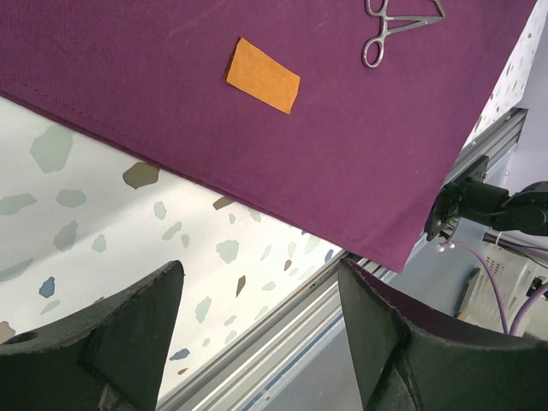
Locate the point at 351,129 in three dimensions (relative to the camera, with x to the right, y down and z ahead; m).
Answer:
(0.061, -0.066, 0.281)

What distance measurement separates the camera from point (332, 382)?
46.2 centimetres

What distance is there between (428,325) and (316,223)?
8.56 inches

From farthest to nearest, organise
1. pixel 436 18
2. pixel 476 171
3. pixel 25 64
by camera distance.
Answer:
pixel 476 171, pixel 436 18, pixel 25 64

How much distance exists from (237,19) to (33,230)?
0.143 meters

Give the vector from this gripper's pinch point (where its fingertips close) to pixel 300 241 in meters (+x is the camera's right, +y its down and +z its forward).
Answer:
(0.027, 0.004, 0.146)

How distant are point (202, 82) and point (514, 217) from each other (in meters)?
0.470

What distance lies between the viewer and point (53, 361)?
0.060 meters

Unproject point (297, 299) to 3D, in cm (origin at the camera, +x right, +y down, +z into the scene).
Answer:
(1.8, 8.9, 32.8)

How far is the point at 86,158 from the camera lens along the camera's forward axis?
0.152 m

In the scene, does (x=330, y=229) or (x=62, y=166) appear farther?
(x=330, y=229)

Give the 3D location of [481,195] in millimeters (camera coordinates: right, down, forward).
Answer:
(303, -19, 495)

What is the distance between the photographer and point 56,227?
15.4 centimetres

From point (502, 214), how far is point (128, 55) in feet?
1.676

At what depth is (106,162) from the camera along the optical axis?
0.158 meters

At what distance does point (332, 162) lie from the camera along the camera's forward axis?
0.278 m

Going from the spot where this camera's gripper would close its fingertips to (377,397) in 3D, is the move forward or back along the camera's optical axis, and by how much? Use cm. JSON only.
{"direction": "back", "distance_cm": 5.2}

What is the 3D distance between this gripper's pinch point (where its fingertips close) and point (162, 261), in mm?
83

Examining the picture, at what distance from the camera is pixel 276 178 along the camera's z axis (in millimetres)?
238

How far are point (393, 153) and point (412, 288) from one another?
1.023 ft

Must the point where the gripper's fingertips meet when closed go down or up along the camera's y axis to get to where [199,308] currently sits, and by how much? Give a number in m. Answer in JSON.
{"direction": "down", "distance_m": 0.047}

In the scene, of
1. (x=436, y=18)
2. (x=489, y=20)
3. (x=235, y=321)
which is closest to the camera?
(x=235, y=321)

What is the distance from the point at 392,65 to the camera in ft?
0.946

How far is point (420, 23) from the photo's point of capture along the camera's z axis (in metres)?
0.292

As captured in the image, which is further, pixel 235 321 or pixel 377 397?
pixel 235 321

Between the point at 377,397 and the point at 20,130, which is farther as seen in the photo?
the point at 20,130

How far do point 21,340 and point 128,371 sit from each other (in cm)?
3.1
